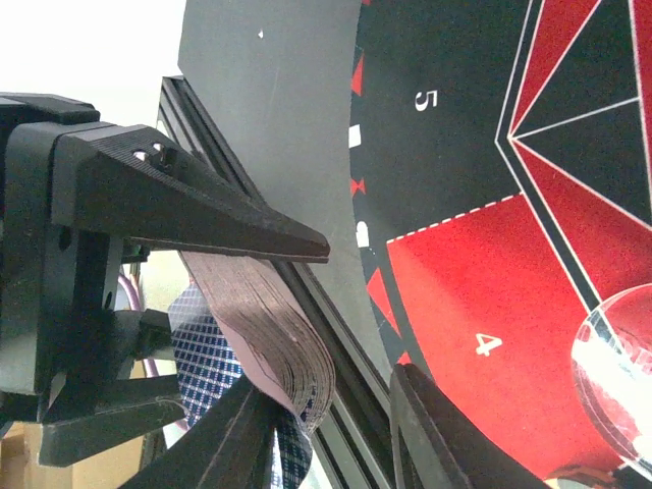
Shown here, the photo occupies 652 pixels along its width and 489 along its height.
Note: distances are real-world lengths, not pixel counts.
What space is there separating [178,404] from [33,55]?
60.0 cm

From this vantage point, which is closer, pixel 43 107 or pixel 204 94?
pixel 43 107

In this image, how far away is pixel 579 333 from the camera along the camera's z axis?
5.24 inches

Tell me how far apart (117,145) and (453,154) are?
0.446 ft

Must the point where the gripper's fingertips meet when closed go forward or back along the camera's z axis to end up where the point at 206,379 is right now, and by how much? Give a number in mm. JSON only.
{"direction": "forward", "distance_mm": 19}

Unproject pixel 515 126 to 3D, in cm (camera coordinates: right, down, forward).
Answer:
(7.5, -4.6, 15.3)

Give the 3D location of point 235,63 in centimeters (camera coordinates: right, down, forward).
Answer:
(-8.2, -17.4, 38.0)

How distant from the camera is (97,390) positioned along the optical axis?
0.393 ft

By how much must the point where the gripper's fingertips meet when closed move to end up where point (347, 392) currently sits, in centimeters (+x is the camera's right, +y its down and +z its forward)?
(1.4, 6.2, 16.3)

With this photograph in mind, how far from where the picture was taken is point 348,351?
0.26 m

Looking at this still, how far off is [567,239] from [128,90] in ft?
2.11

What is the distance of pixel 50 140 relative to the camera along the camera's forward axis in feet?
0.29

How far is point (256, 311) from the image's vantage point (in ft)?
0.30

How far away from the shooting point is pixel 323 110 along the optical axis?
10.32 inches

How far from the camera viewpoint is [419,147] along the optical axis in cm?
19.5

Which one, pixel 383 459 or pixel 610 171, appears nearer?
pixel 610 171

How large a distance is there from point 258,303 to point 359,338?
0.16 metres

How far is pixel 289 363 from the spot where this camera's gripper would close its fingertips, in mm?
13

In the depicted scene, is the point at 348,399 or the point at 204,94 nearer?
the point at 348,399

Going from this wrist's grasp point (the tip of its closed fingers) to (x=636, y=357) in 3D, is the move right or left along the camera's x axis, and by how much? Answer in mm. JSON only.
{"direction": "right", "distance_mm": 93}

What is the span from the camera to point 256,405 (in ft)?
0.23

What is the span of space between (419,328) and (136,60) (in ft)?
1.92

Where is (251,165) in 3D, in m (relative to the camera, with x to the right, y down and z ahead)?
(-0.064, -0.072, 0.360)

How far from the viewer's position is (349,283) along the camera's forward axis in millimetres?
246

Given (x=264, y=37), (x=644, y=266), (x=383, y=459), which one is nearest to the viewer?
(x=644, y=266)

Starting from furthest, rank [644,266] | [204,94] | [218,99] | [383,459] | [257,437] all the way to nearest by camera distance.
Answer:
[204,94]
[218,99]
[383,459]
[644,266]
[257,437]

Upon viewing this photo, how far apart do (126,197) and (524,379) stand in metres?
0.15
